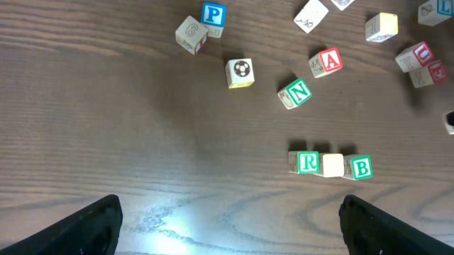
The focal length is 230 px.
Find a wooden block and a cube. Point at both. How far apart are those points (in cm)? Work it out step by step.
Wooden block: at (295, 94), depth ≈ 30.5 cm
Cube: at (213, 23), depth ≈ 29.4 cm
Gap across the image ≈ 14.0 cm
Depth gap = 30.5 - 29.4 = 1.1 cm
Distance = √(gap across the image² + depth gap²) = √(14.0² + 1.1²) = 14.0 cm
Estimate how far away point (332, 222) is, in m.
0.334
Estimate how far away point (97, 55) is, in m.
0.296
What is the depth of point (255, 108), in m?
0.326
